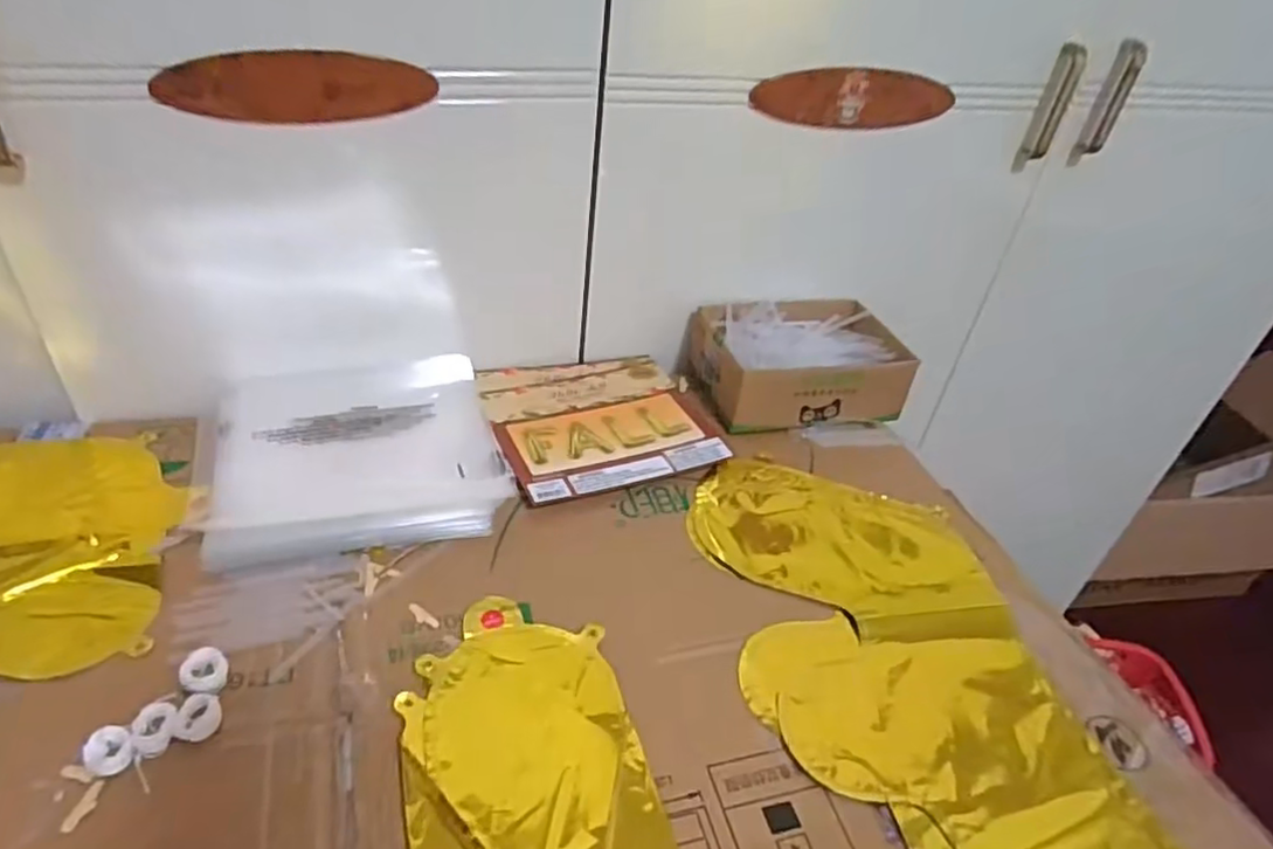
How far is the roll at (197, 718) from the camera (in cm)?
44.0
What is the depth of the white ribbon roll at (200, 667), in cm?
46.6
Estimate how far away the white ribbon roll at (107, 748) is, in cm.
41.9
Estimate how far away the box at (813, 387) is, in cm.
74.9
